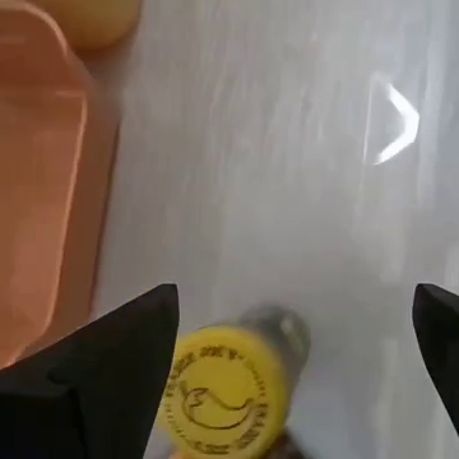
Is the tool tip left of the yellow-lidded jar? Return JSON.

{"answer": false}

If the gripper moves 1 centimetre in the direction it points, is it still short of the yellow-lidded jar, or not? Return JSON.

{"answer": true}

